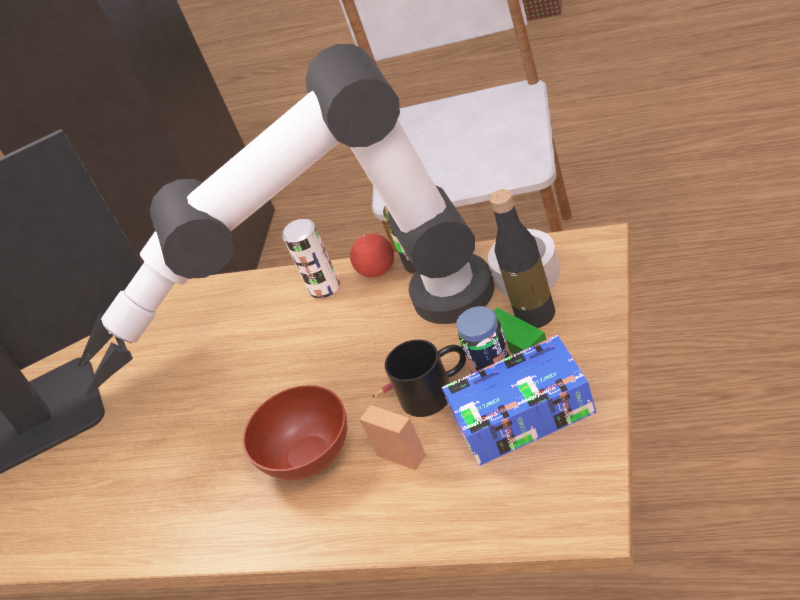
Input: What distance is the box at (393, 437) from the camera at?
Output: 5.1 ft
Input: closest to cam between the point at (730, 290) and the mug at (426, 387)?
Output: the mug at (426, 387)
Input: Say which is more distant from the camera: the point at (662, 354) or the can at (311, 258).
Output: the point at (662, 354)
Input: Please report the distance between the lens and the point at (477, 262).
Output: 5.9 ft
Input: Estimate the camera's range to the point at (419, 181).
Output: 5.3 ft
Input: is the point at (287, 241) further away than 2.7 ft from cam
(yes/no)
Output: yes
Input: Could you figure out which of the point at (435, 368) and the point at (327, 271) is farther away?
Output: the point at (327, 271)
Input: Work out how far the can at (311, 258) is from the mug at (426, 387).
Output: 1.1 ft
